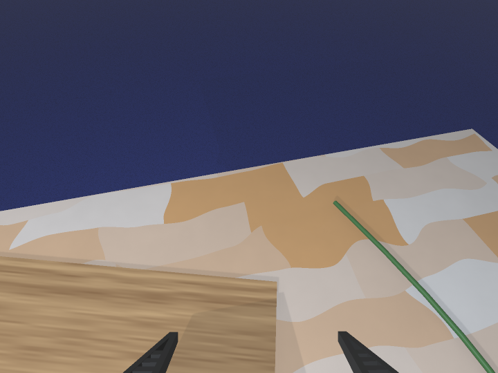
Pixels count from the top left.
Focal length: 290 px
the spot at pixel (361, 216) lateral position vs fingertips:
Right by 5.1 inches
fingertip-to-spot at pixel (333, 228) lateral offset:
Right by 3.6 inches
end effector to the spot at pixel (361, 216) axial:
8.3 inches
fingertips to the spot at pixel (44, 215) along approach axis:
7.9 inches
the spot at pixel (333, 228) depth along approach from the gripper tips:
7.7 inches
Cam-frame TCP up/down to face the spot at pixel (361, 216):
Up
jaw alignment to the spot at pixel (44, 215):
Left by 9.6 inches, then up by 1.1 inches
